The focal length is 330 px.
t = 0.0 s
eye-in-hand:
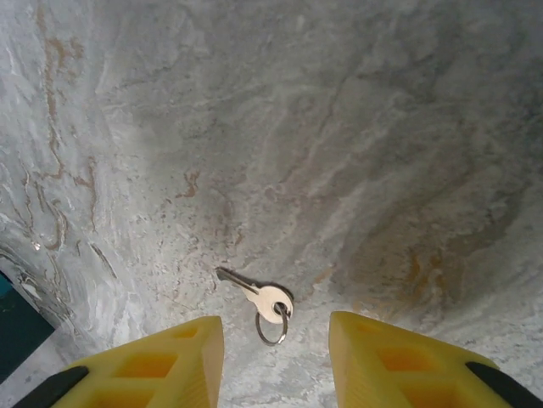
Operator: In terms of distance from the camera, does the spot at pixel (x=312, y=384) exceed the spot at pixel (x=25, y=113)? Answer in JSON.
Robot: {"value": true}
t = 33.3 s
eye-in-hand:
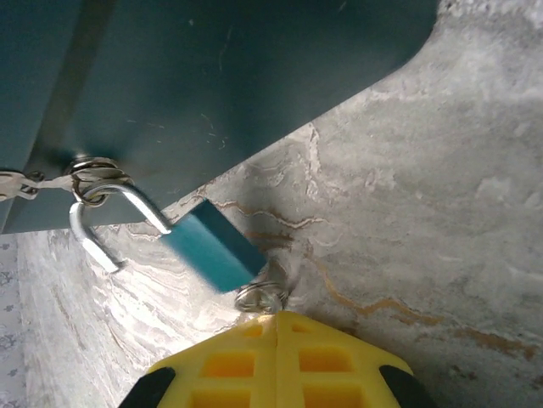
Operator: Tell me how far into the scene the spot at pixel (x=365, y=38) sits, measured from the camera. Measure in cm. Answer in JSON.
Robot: {"value_cm": 6}
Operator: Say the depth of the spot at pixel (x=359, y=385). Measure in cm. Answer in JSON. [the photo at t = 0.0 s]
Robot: {"value_cm": 7}
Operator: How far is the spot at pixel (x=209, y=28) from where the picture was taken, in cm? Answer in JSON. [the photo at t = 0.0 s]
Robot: {"value_cm": 7}
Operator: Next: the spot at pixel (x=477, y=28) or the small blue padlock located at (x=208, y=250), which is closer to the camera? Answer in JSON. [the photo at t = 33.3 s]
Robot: {"value": "spot at pixel (x=477, y=28)"}
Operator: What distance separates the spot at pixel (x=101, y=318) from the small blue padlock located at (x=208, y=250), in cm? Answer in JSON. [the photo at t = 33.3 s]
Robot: {"value_cm": 19}
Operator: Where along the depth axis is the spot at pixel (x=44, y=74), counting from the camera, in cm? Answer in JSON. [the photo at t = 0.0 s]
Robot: {"value_cm": 9}
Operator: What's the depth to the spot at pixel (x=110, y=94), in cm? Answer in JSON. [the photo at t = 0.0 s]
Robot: {"value_cm": 9}
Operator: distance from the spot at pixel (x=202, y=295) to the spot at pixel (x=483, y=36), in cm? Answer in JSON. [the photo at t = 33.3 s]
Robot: {"value_cm": 12}
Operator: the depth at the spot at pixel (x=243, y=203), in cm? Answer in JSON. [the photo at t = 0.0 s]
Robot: {"value_cm": 9}
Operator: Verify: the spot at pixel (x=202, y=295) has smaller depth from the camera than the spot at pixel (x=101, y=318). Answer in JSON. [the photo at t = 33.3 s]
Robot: {"value": true}
